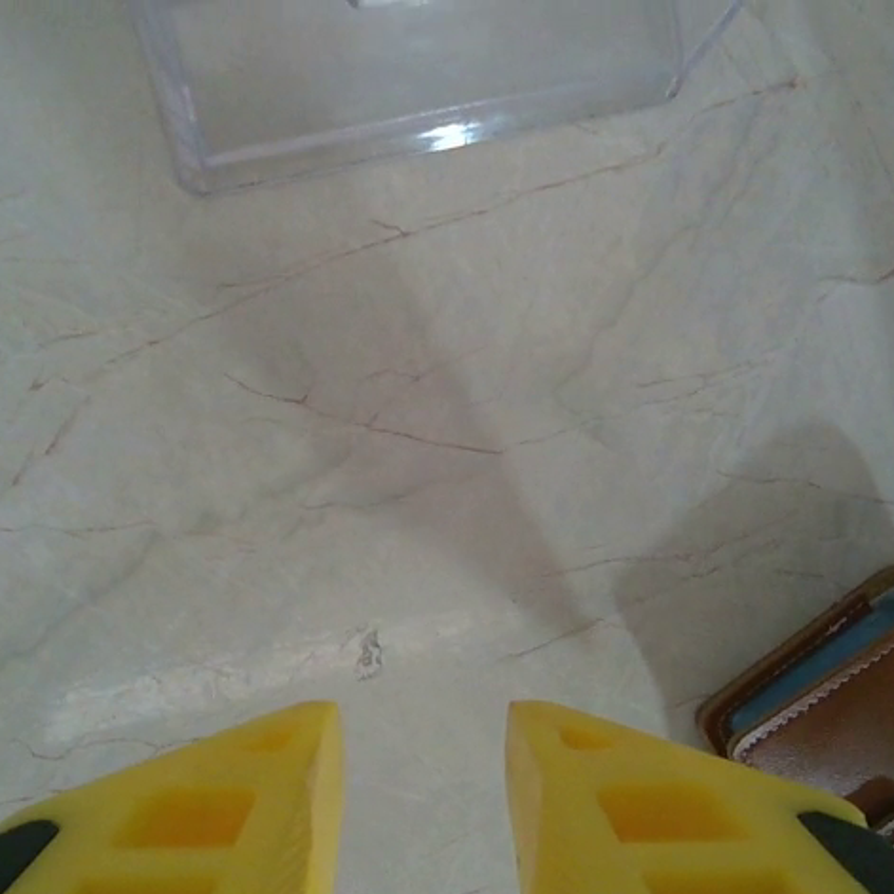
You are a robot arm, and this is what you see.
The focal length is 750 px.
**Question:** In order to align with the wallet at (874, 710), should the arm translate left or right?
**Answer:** right

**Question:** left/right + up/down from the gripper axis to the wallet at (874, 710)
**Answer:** right 0.112 metres and down 0.064 metres

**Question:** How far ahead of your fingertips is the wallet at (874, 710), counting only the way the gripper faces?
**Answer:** 0.068 metres

